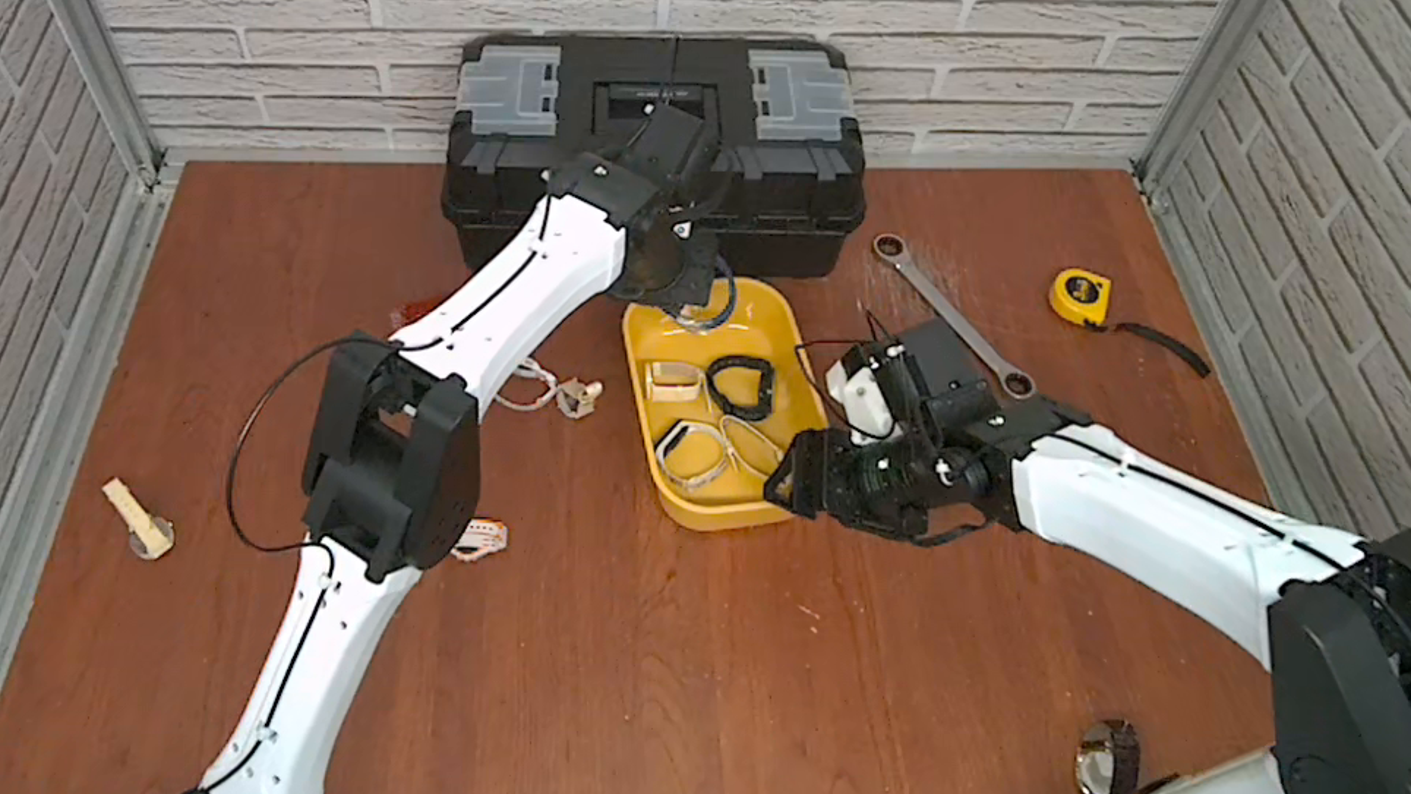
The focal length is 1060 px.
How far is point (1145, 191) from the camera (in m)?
1.258
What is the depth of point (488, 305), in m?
0.652
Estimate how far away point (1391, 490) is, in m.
0.905
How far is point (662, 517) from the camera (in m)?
0.947
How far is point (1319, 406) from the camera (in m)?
0.995
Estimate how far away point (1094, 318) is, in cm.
108.0
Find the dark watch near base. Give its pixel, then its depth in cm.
(1108, 759), 77.7 cm
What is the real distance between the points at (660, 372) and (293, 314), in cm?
38.7
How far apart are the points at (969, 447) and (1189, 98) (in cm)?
72.3
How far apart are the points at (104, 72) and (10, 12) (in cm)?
14.9
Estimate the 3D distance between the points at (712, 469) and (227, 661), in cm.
44.3
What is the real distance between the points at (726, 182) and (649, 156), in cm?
21.0
